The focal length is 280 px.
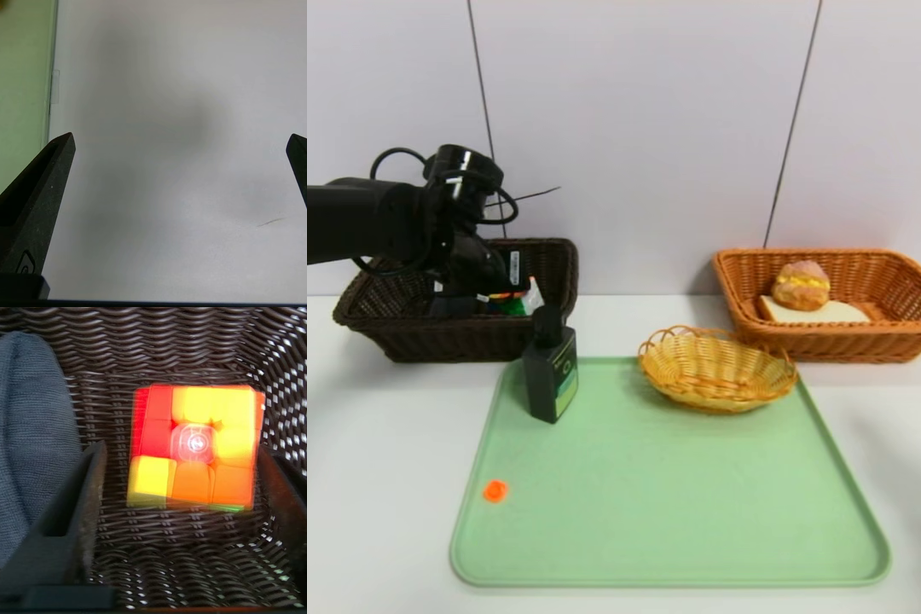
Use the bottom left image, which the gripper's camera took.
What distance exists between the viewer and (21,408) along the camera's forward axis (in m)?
0.139

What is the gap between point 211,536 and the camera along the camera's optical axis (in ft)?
0.628

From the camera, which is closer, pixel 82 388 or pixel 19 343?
pixel 19 343

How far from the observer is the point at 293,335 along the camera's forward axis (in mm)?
160

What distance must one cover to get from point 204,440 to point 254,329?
0.088 metres

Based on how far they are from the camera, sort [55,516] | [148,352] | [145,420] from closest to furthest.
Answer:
[55,516]
[145,420]
[148,352]

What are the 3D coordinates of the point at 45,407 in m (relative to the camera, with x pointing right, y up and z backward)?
(-0.056, 0.027, -0.143)

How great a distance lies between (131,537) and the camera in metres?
0.188

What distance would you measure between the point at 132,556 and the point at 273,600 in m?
0.087

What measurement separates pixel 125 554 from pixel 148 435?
0.091m

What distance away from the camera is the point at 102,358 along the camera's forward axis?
0.183m

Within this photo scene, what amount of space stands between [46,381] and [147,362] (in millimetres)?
74

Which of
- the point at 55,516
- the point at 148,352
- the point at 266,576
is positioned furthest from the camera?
the point at 148,352

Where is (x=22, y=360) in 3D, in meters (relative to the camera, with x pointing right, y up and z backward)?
(-0.066, 0.051, -0.141)

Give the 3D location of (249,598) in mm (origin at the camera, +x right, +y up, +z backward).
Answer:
(51, -73, -143)

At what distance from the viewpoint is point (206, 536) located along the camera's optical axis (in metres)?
0.191

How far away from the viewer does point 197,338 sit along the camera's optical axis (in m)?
0.174

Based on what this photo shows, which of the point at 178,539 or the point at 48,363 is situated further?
the point at 178,539

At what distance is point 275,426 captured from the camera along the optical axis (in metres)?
0.189

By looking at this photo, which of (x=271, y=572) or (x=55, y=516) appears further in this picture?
(x=271, y=572)

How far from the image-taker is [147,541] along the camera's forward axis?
189mm

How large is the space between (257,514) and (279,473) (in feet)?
0.318

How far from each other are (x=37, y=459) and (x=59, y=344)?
7.5 cm
